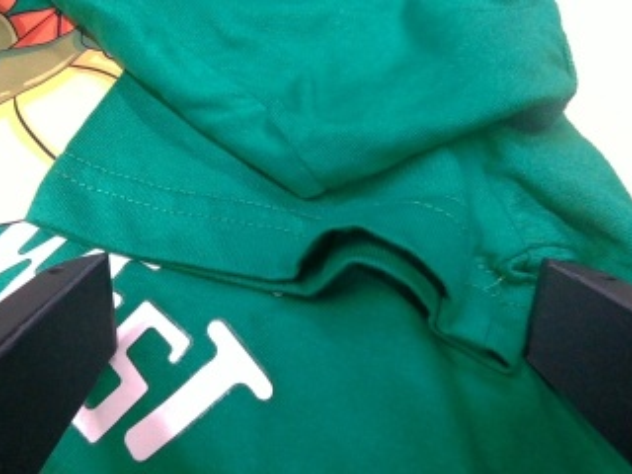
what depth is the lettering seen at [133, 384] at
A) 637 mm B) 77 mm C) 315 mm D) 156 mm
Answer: B
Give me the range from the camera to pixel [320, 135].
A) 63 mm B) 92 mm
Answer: B
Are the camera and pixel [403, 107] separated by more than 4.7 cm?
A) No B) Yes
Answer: B
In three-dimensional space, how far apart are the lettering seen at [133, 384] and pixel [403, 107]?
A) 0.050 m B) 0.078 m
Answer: B
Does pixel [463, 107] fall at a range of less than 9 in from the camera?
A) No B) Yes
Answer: B
